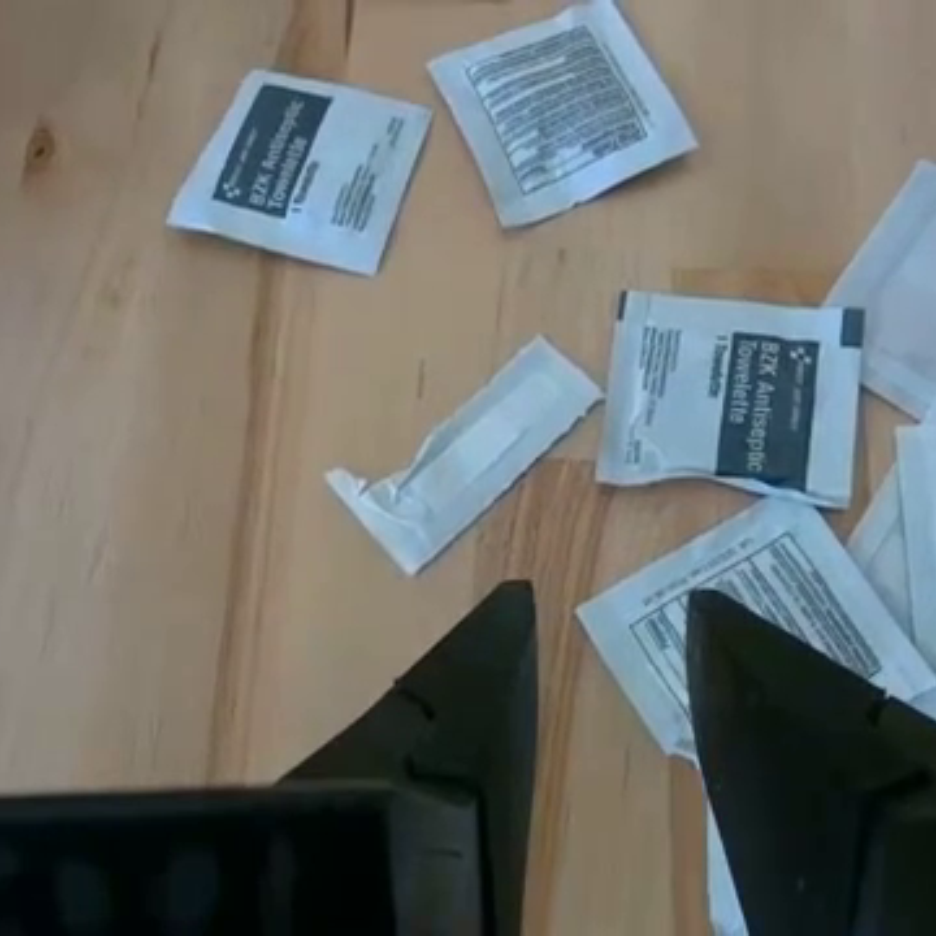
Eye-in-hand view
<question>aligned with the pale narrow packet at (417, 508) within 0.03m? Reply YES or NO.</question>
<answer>NO</answer>
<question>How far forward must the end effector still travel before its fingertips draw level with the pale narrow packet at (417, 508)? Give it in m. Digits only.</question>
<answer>0.082</answer>
